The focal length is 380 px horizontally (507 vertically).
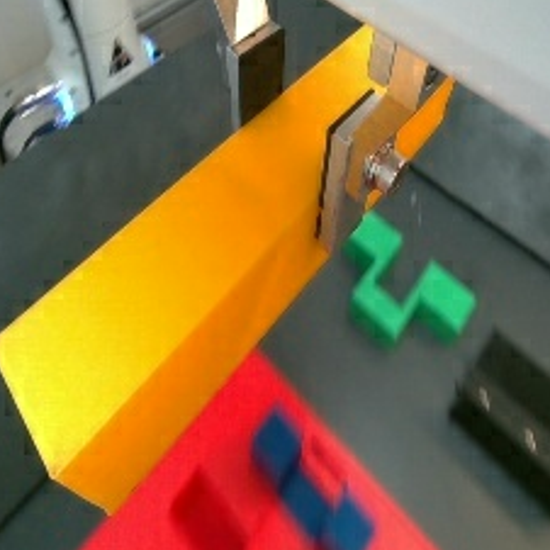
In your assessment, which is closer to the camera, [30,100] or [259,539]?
[259,539]

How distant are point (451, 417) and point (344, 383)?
117mm

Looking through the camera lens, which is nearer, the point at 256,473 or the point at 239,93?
the point at 239,93

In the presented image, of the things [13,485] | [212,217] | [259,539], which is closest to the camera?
[212,217]

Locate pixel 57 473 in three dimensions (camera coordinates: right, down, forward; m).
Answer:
(-0.054, 0.037, 0.094)

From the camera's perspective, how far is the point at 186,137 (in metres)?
0.448

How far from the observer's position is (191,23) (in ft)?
2.670

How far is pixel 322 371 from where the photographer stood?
0.440 m

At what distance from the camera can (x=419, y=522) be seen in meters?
0.371

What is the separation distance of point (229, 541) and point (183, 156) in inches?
12.21

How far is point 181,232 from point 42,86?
1.893 ft

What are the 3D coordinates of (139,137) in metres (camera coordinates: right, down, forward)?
(-0.150, -0.115, 0.417)

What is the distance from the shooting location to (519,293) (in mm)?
493

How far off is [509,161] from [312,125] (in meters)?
0.509

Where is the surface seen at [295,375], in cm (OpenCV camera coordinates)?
(2.3, 8.6, 43.7)

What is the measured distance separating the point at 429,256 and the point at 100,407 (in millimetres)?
490

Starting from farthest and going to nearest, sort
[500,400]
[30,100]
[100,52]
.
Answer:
[30,100] → [100,52] → [500,400]

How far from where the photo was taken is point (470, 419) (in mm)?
394

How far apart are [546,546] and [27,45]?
3.262 feet

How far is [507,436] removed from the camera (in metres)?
0.366

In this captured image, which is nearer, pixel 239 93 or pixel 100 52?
pixel 239 93

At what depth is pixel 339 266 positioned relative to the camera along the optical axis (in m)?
0.506

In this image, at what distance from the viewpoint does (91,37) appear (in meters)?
0.478
